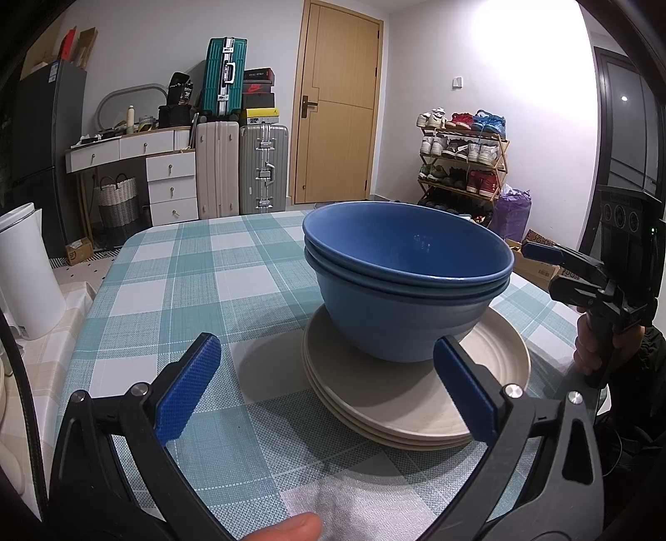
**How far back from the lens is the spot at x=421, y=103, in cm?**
The camera is 196.4 cm from the spot at x=421, y=103.

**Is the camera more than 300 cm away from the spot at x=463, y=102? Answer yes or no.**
no

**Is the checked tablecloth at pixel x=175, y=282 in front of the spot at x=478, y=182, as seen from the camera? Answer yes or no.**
yes

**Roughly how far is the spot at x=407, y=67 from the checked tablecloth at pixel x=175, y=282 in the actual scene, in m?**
About 2.790 m.

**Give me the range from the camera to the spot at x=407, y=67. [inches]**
The camera is 77.2 in from the spot at x=407, y=67.

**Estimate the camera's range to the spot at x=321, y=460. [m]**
Estimated at 0.129 m.

